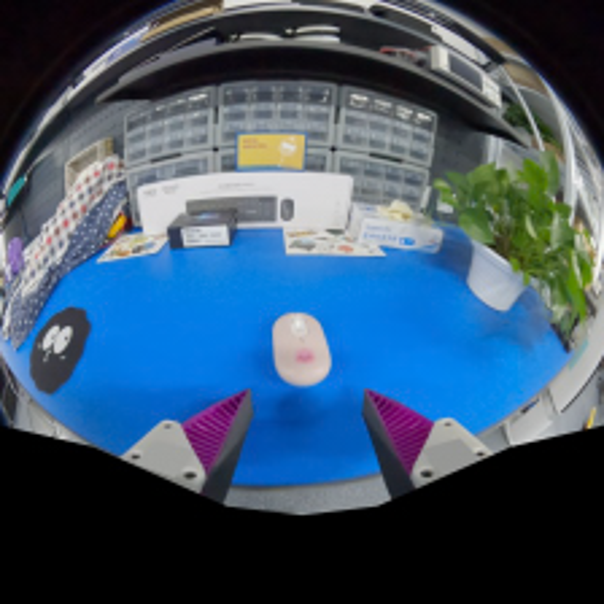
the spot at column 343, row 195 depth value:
510 millimetres
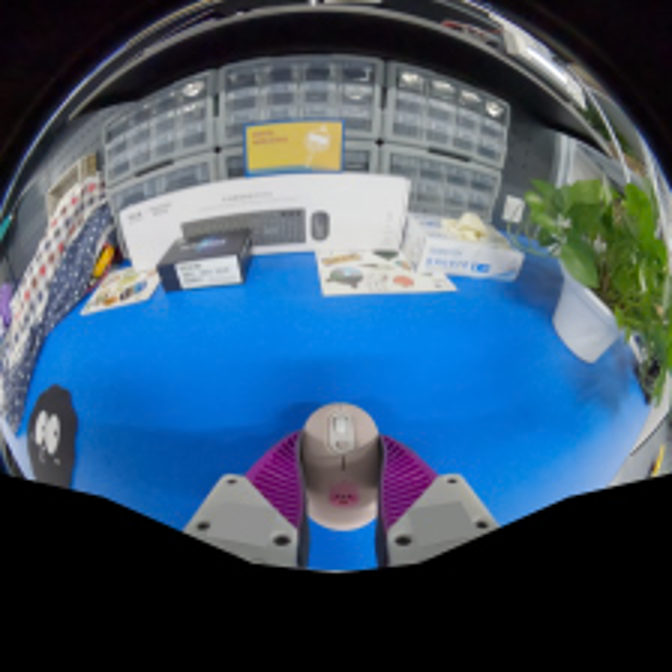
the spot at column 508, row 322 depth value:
335 millimetres
